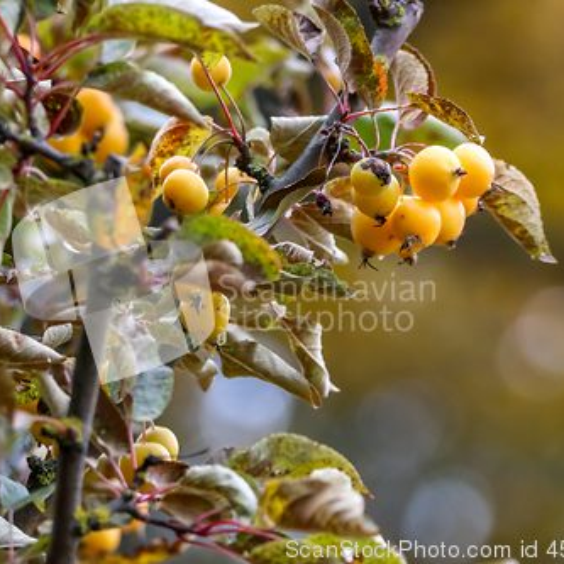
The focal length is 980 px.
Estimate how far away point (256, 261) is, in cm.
35.5
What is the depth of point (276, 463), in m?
0.40
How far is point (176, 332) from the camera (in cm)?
44.2
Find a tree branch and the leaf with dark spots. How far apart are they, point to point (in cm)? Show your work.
Tree branch: pixel (82, 407), depth ≈ 35.3 cm
Leaf with dark spots: pixel (292, 459), depth ≈ 40.1 cm
Offset across the image ≈ 8.4 cm
Depth offset = 40.1 − 35.3 = 4.8 cm
Straight-line distance = √(offset across the image² + depth offset²) = √(8.4² + 4.8²) = 9.7 cm
